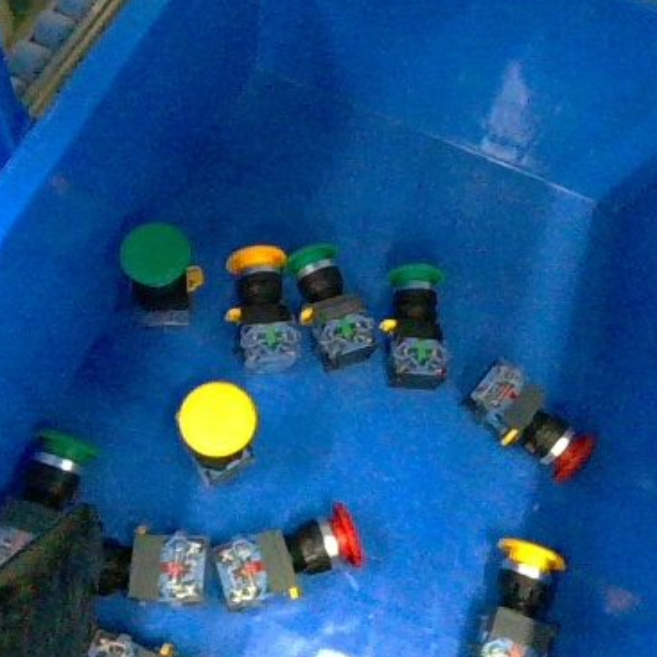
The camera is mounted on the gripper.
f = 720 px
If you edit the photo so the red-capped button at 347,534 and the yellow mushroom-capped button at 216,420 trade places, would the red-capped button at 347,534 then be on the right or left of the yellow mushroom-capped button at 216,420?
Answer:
left
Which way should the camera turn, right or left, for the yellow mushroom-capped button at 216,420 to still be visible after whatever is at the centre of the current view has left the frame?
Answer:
left
